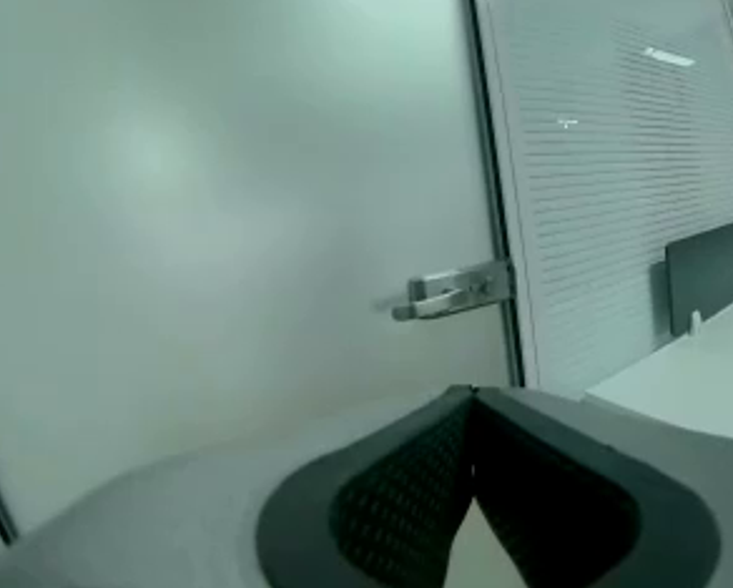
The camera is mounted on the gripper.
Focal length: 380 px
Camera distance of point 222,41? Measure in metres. 0.456
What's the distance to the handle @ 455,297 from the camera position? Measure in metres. 0.564
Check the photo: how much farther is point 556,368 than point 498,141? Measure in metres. 0.088
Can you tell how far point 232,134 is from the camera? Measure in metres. 0.480
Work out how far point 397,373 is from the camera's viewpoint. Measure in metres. 0.576
